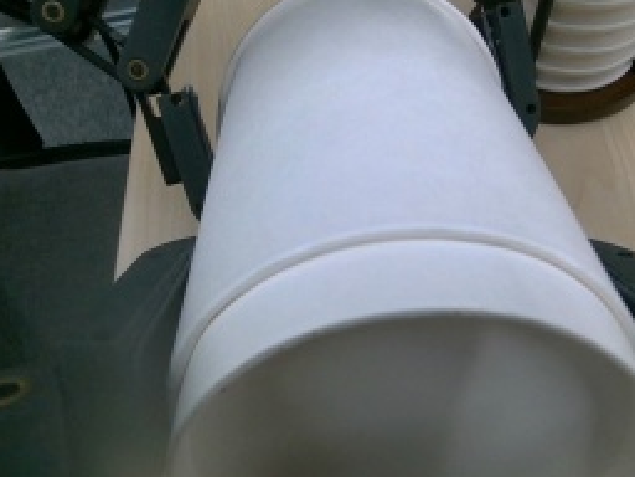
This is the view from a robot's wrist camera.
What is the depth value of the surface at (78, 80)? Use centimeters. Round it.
Relative to the camera, the surface at (78, 80) sits at a depth of 137 centimeters.

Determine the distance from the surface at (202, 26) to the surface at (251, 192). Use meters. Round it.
As the crow flies, the surface at (202, 26) to the surface at (251, 192) is 0.33 meters.

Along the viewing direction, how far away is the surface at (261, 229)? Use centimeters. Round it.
Measured from the camera, the surface at (261, 229) is 7 centimeters away.

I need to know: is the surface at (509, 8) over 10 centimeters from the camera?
yes

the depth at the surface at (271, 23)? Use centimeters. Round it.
The surface at (271, 23) lies at roughly 12 centimeters from the camera.

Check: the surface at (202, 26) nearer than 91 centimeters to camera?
yes

